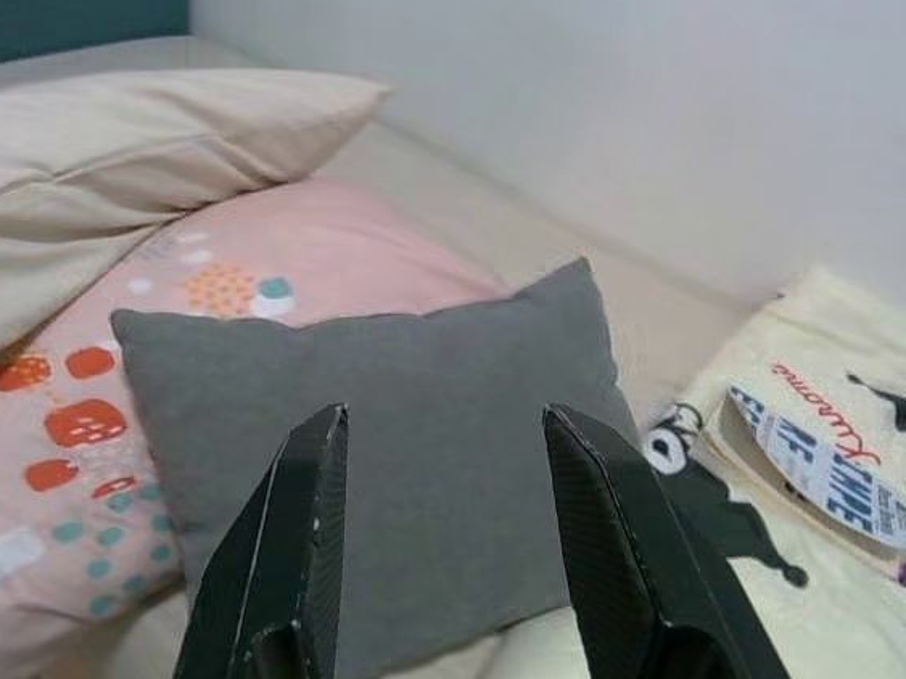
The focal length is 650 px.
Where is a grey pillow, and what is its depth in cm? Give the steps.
Position in the image: (453, 559)
Edges: (358, 319), (444, 651)
Size in pixels = √((444 − 358)² + (651 − 319)²) = 343 px
True size ≈ 24.3 cm
Depth = focal length × true size ÷ size in pixels = 650 × 24.3 ÷ 343 = 46.0 cm
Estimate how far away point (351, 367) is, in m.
0.453
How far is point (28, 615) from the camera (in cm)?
40.9
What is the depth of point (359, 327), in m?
0.484
